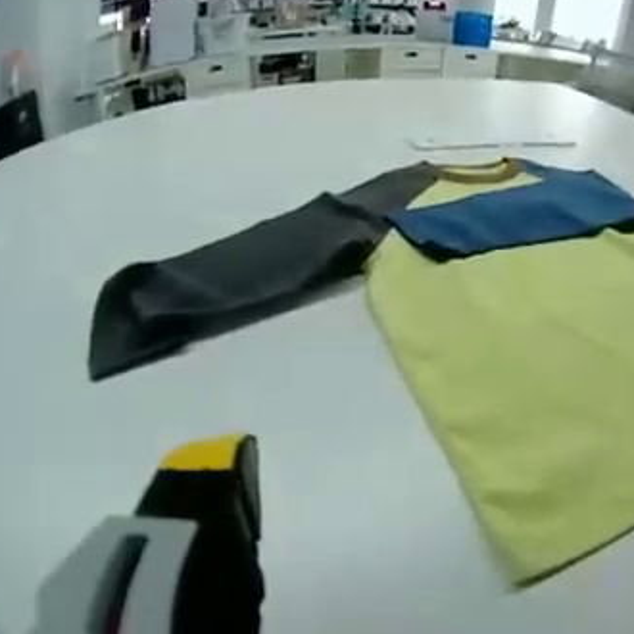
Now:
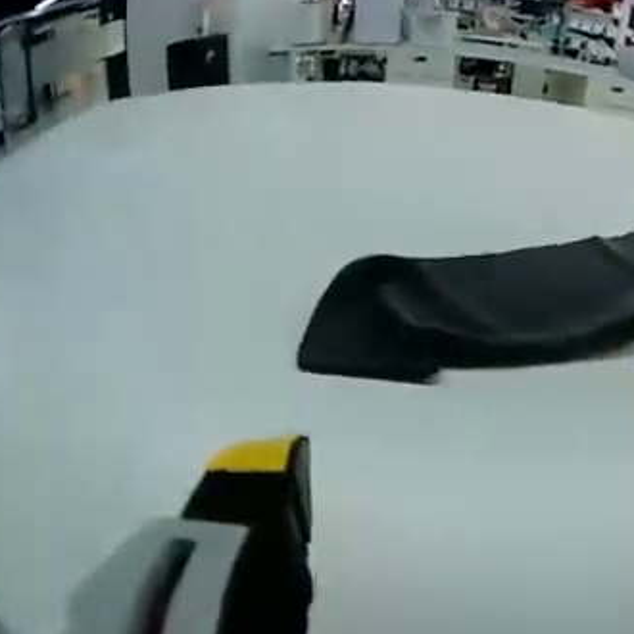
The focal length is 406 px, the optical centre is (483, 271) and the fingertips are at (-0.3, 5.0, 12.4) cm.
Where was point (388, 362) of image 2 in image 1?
[146, 351]
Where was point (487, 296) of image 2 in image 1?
[216, 275]
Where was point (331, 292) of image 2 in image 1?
[100, 308]
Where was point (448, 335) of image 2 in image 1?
[182, 315]
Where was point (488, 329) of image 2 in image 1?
[216, 302]
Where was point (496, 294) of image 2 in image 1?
[224, 271]
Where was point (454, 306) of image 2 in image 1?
[188, 291]
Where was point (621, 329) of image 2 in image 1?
[331, 271]
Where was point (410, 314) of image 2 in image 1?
[152, 307]
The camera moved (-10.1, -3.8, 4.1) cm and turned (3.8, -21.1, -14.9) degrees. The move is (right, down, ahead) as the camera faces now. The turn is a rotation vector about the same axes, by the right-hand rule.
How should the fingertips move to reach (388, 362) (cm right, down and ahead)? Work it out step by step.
In image 1: (146, 351)
Lens distortion: too large to triangulate
Depth ≈ 23.6 cm
Right of the camera ≈ -5.7 cm
Down from the camera ≈ 5.5 cm
From the fingertips = (right, down, depth) − fingertips = (-5.7, 5.5, 23.6) − (-0.3, 5.0, 12.4) = (-5.4, 0.5, 11.2) cm
Would the fingertips close on that exact spot? no
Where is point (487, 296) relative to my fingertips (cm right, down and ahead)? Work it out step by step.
In image 1: (216, 275)
Lens distortion: too large to triangulate
Depth ≈ 29.2 cm
Right of the camera = (x − centre x) × depth / focal length = (487 − 483) × 29.2 / 406 = 0.3 cm
Down from the camera = (y − centre y) × depth / focal length = (296 − 271) × 29.2 / 406 = 1.8 cm
From the fingertips = (right, down, depth) − fingertips = (0.3, 1.8, 29.2) − (-0.3, 5.0, 12.4) = (0.6, -3.2, 16.8) cm
Would the fingertips close on that exact spot? no
